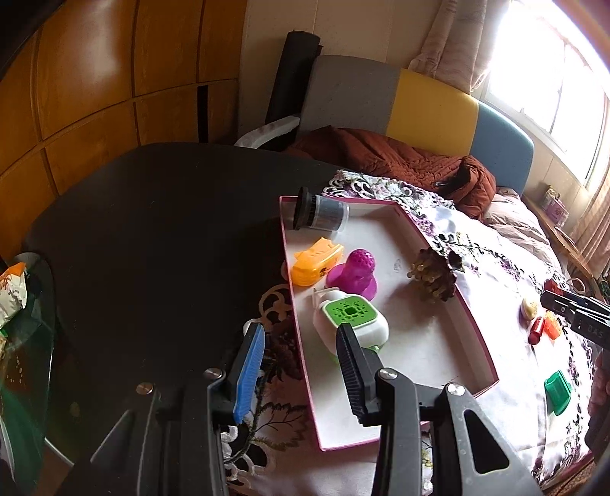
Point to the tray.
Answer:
(300, 343)

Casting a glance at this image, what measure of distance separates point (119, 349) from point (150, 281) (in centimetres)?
8.9

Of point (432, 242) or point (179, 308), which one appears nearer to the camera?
point (179, 308)

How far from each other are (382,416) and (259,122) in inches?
60.19

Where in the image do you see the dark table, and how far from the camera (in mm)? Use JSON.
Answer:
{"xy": [152, 237], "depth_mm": 279}

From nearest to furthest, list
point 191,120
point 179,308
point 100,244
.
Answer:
point 179,308, point 100,244, point 191,120

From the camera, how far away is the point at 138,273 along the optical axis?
0.770 feet

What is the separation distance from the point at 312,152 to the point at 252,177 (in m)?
0.441

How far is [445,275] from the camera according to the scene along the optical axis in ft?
0.691

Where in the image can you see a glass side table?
(23,343)

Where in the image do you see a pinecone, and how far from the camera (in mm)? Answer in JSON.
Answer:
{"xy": [435, 276], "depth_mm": 214}

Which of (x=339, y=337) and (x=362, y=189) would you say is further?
(x=362, y=189)

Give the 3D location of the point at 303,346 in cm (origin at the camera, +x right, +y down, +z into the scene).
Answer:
(0.3, 7.1, 20.0)

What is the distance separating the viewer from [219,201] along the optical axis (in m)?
0.348

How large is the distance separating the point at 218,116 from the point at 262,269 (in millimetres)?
1181

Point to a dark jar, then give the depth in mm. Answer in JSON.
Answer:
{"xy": [320, 215], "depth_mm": 284}

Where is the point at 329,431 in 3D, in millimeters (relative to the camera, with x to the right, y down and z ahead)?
(23, 128, 149)

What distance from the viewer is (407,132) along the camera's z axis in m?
0.782

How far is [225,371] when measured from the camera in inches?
3.10

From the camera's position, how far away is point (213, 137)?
106.4 cm

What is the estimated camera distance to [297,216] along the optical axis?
0.284 meters

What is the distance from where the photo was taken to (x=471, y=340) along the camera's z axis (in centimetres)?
19.5

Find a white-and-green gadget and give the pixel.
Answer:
(349,318)
